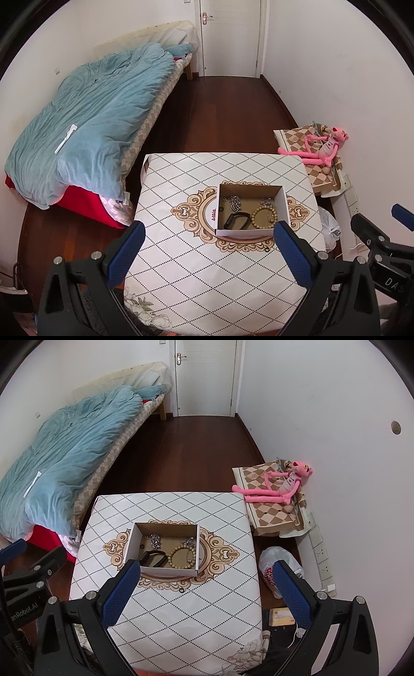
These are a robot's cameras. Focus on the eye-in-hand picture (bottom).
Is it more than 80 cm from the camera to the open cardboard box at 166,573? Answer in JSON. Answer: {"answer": false}
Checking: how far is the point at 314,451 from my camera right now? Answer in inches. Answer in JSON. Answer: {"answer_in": 24.6}
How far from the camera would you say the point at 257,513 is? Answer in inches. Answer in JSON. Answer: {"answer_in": 31.8}
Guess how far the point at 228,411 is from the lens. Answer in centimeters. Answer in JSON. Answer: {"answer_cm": 204.0}
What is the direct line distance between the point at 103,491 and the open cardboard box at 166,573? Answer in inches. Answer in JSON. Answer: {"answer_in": 46.2}
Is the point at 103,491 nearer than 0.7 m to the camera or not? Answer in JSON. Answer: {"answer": false}
